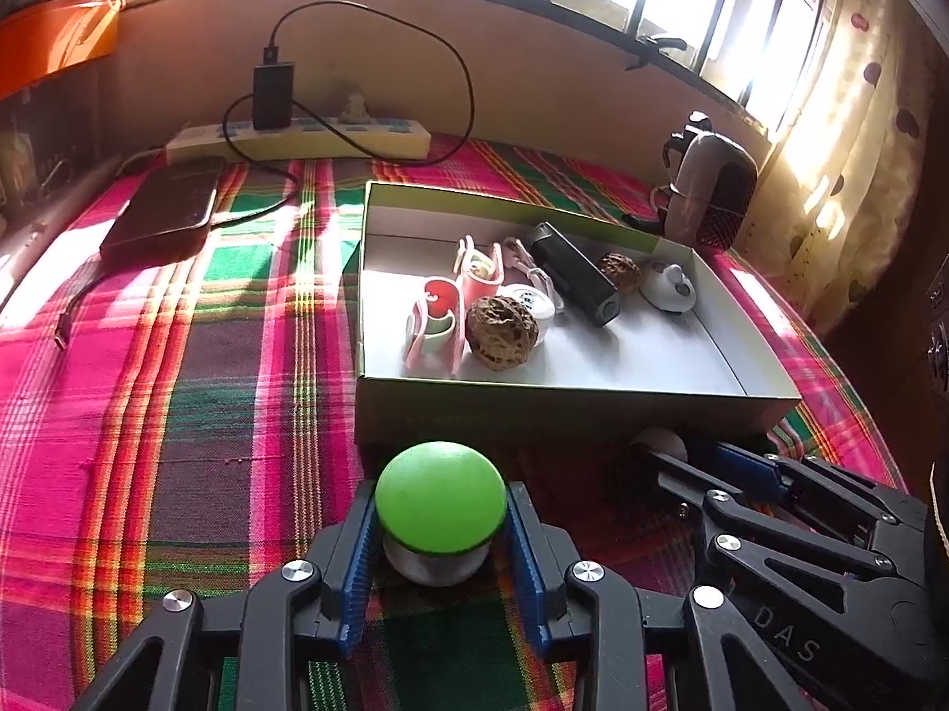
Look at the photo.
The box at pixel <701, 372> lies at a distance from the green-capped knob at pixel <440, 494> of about eight inches.
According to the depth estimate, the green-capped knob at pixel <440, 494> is four inches from the camera.
